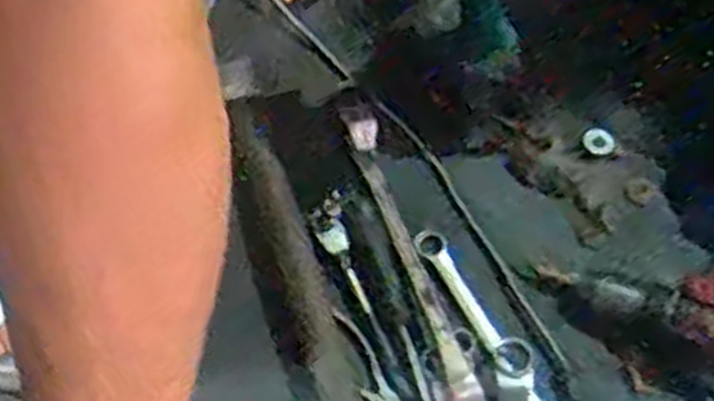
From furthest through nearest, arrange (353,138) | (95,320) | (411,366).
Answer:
(353,138) → (411,366) → (95,320)

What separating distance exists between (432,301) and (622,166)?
9.04 inches

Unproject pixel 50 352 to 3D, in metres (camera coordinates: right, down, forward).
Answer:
(-0.099, 0.050, 0.320)

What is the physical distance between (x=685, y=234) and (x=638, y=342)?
0.110m

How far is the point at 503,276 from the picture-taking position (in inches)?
35.89

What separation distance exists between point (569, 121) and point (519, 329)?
0.200 m

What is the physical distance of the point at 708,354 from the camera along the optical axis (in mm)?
854

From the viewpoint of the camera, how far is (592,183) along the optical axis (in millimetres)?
940

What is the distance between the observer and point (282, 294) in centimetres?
88.7

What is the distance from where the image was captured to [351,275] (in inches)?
34.94

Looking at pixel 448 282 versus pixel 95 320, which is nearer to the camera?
pixel 95 320

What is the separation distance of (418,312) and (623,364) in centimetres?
17.1

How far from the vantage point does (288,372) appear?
0.866m

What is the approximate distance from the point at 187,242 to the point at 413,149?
0.659m

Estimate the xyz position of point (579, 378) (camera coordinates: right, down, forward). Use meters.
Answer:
(0.182, 0.147, 0.869)

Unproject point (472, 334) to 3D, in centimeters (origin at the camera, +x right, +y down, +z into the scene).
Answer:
(9.6, 11.3, 87.4)

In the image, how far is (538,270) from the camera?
91.5cm

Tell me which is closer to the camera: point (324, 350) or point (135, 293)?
point (135, 293)

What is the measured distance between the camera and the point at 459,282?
897mm

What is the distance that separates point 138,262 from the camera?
1.001 ft

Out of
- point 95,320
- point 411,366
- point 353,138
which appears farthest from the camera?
point 353,138

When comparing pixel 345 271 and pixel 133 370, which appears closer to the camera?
pixel 133 370

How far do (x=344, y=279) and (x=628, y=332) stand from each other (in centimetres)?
23.9
